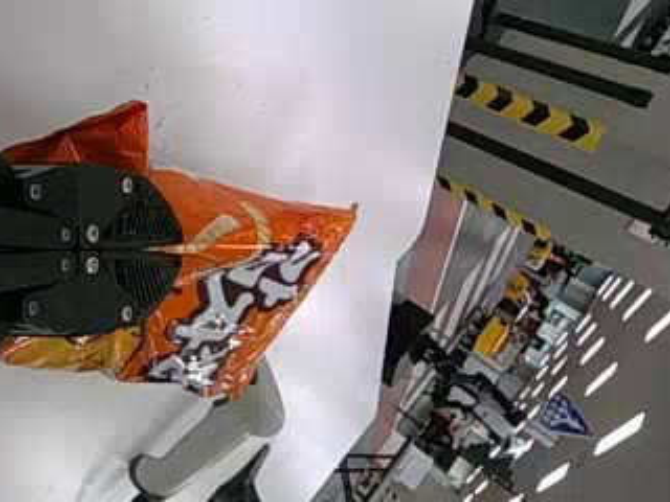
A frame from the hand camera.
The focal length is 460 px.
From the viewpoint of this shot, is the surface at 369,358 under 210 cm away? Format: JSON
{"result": true}
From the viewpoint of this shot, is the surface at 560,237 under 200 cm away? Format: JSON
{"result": false}
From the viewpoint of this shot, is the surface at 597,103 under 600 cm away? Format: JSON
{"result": true}
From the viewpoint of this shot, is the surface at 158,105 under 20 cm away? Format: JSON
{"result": false}
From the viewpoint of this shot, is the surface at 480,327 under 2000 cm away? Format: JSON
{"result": true}
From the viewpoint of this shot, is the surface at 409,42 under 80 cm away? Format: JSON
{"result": true}
